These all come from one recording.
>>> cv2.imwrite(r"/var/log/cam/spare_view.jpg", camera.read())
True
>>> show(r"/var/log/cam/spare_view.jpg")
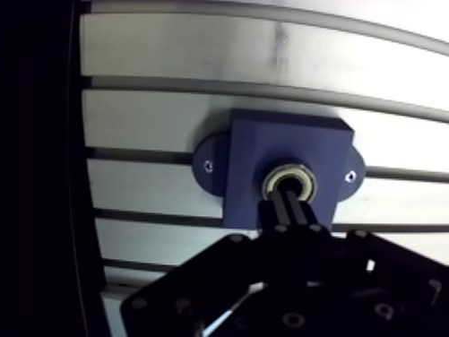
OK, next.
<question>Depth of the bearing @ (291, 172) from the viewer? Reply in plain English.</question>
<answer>The bearing @ (291, 172) is at a depth of 201 mm.</answer>
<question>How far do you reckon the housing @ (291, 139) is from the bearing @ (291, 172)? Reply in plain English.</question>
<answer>In the real scene, the housing @ (291, 139) and the bearing @ (291, 172) are separated by 20 mm, point to point.</answer>
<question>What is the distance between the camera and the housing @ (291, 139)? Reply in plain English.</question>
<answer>The housing @ (291, 139) sits 201 mm from the camera.</answer>
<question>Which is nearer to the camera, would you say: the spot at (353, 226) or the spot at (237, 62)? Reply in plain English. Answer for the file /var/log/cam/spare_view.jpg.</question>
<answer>The spot at (353, 226) and the spot at (237, 62) differ in depth, and the closer of them is the spot at (237, 62).</answer>
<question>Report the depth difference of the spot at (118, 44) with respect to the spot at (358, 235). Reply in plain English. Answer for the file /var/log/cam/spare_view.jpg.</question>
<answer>From the viewpoint, the spot at (118, 44) is farther than the spot at (358, 235) by approximately 68 mm.</answer>
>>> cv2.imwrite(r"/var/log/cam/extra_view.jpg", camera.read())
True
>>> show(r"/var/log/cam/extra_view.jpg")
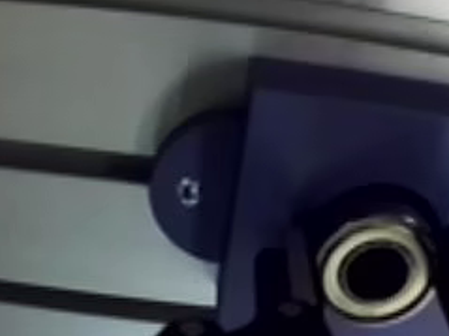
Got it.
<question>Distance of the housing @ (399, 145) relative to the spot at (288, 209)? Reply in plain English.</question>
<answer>The 3D distance between the spot at (288, 209) and the housing @ (399, 145) comes to 32 mm.</answer>
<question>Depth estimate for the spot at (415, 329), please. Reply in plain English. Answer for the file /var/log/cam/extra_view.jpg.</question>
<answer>Along the camera's viewing axis, the spot at (415, 329) is 199 mm out.</answer>
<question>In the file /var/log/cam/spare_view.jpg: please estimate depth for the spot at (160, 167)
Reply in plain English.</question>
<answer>The range from the camera to the spot at (160, 167) is 235 mm.</answer>
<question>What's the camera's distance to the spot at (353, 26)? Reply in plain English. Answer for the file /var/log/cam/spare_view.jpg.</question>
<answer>The spot at (353, 26) has a depth from the camera of 198 mm.</answer>
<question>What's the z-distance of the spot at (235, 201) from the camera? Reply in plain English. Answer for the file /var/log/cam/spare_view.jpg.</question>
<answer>The distance from the camera to the spot at (235, 201) comes out to 217 mm.</answer>
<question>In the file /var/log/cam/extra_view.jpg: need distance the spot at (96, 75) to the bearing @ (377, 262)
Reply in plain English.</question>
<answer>Measured point to point, the spot at (96, 75) and the bearing @ (377, 262) are 88 mm apart.</answer>
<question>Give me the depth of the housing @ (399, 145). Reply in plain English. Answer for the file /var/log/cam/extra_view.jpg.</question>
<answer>The distance from the camera to the housing @ (399, 145) is 173 mm.</answer>
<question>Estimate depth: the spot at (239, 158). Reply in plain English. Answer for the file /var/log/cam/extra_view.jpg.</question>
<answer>From the look of it, the spot at (239, 158) is 177 mm from the camera.</answer>
